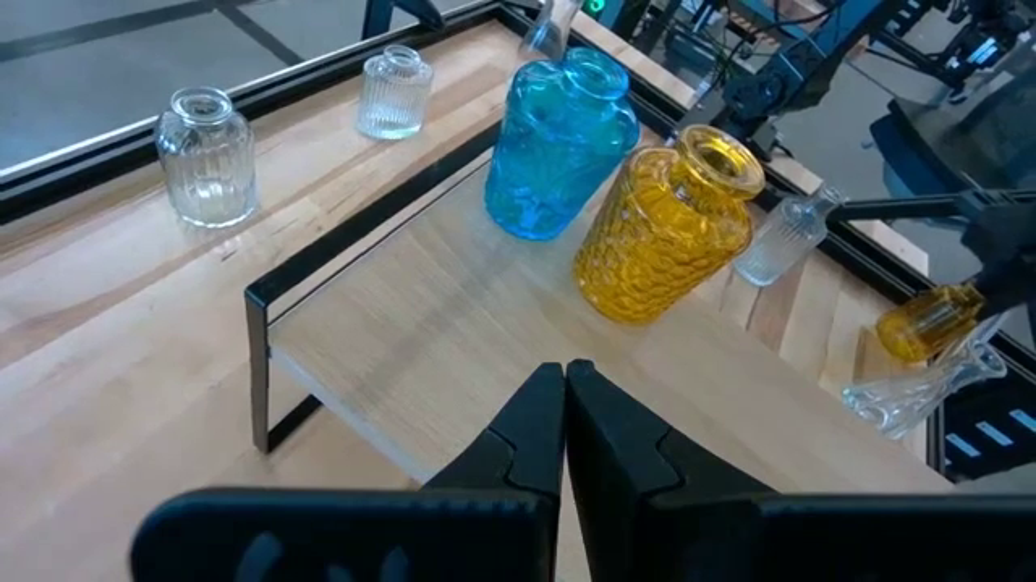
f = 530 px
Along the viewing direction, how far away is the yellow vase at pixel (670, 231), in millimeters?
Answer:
245 millimeters
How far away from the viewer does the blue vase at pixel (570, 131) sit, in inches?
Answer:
10.0 inches
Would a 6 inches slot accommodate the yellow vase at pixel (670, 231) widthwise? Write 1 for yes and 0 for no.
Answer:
1
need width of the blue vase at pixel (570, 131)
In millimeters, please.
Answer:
63 millimeters
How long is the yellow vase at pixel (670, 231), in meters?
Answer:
0.110 meters
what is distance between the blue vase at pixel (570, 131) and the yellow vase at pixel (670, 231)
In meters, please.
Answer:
0.068 meters
